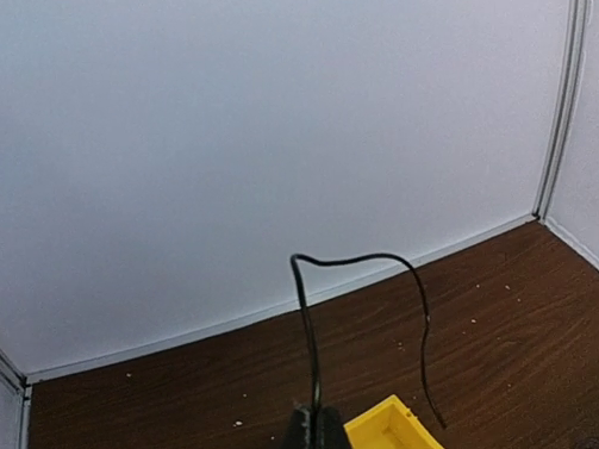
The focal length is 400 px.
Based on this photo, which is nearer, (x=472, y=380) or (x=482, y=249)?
(x=472, y=380)

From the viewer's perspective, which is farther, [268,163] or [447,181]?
[447,181]

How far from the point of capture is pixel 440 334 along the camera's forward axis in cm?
61.4

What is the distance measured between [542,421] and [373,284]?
38.3 centimetres

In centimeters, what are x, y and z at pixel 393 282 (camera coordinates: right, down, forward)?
(17.4, 10.8, 72.2)

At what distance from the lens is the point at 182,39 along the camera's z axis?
1.410ft

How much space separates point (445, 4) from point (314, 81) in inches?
9.45

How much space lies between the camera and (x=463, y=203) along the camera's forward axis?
747mm

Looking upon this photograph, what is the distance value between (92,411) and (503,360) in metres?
0.661

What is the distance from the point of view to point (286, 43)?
0.475 meters

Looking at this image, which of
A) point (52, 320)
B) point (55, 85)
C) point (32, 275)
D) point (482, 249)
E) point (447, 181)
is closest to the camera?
point (55, 85)

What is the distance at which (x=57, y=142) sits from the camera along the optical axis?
17.19 inches

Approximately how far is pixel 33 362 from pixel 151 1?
2.086ft

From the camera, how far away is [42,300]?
0.544 meters

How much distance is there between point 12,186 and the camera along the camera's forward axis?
439 mm

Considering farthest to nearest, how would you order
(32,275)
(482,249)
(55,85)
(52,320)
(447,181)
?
(482,249), (447,181), (52,320), (32,275), (55,85)

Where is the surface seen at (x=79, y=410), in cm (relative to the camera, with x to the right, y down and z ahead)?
(-36.2, 30.6, 54.4)

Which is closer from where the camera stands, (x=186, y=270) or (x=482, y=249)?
(x=186, y=270)

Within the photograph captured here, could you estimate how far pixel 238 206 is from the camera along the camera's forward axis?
58.0 cm

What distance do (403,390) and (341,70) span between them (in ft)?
1.521

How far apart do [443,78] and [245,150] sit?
33.2cm

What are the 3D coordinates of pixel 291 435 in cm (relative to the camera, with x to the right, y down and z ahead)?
(-0.2, 4.4, 7.6)

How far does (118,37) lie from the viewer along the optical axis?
0.400m
